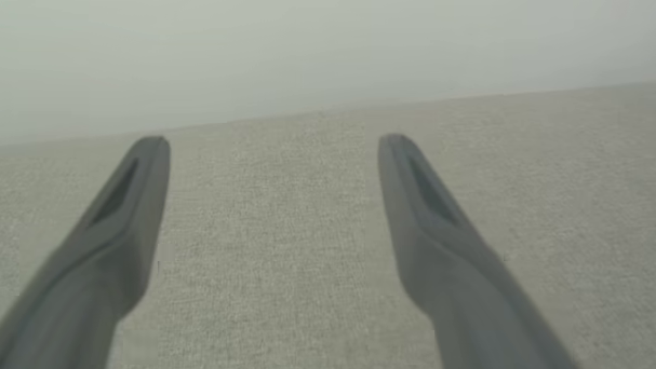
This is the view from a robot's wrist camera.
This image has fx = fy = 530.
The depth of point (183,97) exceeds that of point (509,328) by 52.9 cm.
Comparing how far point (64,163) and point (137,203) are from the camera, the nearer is point (137,203).
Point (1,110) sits 57.6 cm from the camera.
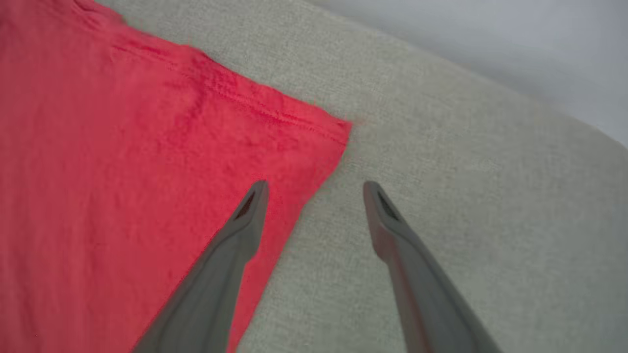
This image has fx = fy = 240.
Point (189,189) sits 16.5 cm from the camera.
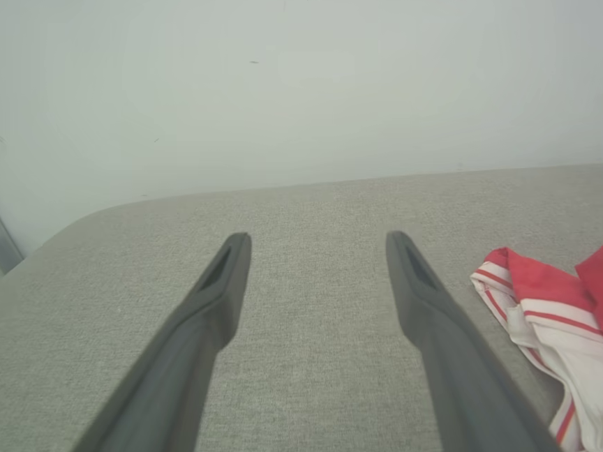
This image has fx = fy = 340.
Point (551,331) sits 19.5 cm from the camera.
